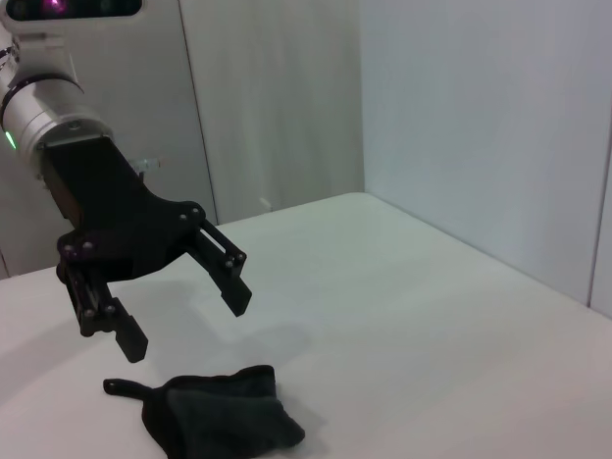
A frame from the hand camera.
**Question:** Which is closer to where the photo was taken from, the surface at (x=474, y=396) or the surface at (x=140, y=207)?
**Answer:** the surface at (x=140, y=207)

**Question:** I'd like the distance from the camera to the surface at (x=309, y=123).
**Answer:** 53.2 in

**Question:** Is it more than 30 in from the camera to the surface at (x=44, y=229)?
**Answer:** yes

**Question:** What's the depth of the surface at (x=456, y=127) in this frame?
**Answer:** 25.6 in

